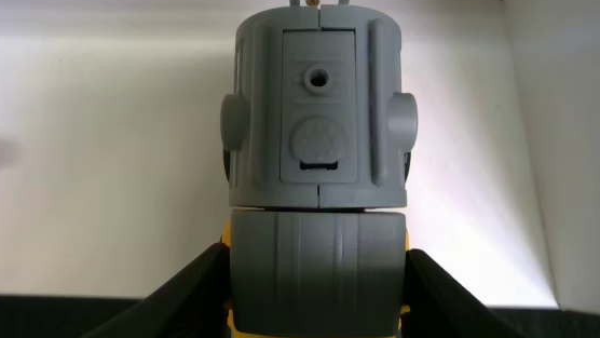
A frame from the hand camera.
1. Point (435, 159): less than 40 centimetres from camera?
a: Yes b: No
a
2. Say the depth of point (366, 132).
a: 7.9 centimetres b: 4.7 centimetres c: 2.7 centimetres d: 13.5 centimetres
a
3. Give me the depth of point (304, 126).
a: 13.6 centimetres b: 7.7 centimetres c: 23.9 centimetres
b
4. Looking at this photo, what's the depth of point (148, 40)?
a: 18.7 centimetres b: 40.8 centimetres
a
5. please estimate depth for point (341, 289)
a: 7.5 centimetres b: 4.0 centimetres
a
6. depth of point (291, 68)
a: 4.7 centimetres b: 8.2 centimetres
b
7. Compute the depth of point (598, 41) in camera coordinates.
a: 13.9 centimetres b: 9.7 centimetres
a
